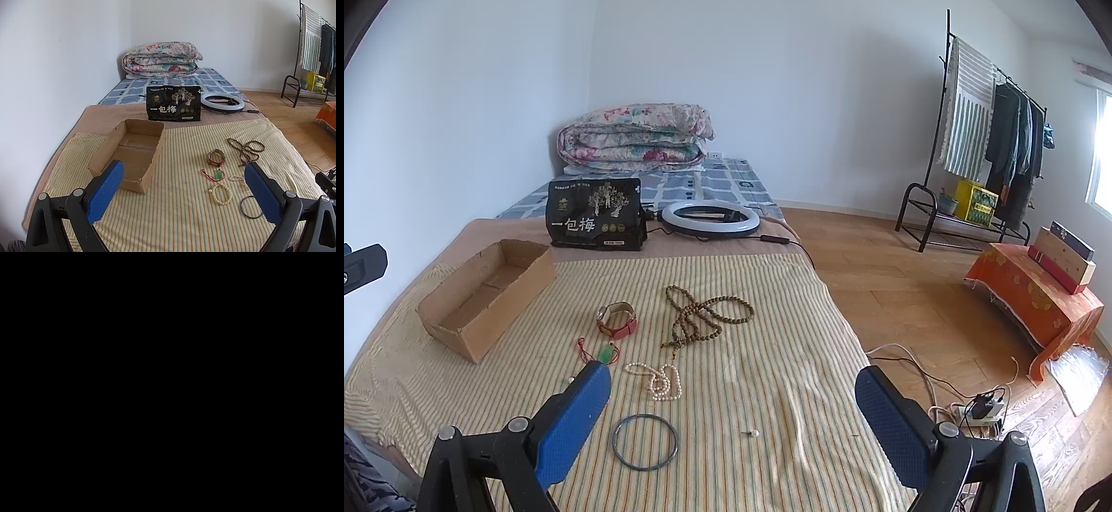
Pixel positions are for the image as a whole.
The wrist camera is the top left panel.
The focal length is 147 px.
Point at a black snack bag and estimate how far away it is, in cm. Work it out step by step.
Position in the image: (174, 106)
Edge pixels: (146, 103), (200, 103)
Size in the image = 200 - 146 = 54 px
True size ≈ 23.3 cm
Distance from the camera = focal length · true size / size in the image = 147 · 23.3 / 54 = 63.4 cm
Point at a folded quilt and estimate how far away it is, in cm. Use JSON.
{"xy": [162, 60], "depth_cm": 125.2}
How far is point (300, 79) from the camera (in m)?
1.55
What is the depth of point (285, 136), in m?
1.06
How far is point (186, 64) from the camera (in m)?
1.31
